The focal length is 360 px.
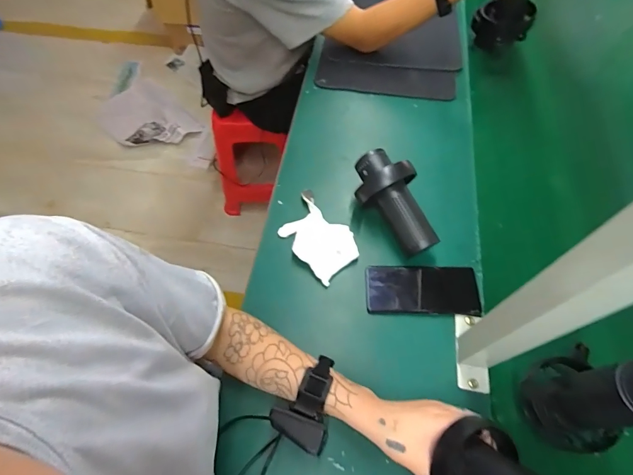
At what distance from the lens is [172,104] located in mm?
1697

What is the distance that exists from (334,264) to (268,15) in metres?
0.547

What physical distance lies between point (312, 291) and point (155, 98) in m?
1.599

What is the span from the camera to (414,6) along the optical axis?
69.1 centimetres

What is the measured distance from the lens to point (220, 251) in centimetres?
139.7

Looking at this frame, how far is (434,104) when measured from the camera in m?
0.725

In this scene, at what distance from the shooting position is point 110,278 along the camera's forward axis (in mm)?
253

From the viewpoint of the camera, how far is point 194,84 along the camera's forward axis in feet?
6.015

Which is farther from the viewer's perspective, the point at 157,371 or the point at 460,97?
the point at 460,97

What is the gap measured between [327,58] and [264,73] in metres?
0.224

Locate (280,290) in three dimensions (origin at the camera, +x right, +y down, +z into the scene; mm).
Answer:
(-53, 78, 535)

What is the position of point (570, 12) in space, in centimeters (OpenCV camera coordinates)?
(84.9, -75.0, 119.9)

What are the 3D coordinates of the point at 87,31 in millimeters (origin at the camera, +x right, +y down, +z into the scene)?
(-1227, -1101, 1929)

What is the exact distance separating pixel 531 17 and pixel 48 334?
2.868 feet

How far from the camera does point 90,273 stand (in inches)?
9.42

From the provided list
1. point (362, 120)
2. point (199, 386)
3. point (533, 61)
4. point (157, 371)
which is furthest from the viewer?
point (533, 61)

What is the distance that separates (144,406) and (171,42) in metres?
2.035

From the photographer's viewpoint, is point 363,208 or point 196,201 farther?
point 196,201

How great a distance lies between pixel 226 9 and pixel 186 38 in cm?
119.8

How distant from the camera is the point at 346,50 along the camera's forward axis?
0.800 meters

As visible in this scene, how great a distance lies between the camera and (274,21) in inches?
29.39

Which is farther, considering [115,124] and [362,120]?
[115,124]

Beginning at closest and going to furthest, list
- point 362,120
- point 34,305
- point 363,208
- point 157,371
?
point 34,305 → point 157,371 → point 363,208 → point 362,120
